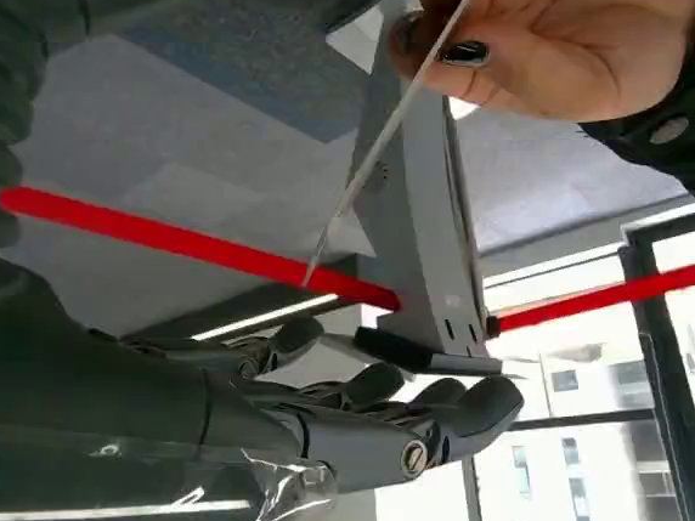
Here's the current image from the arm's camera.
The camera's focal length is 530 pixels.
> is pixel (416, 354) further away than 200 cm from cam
No.
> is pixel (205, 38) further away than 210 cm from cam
No.
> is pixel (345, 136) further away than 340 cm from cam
No.
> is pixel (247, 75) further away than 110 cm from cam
Yes.
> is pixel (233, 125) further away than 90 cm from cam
Yes.
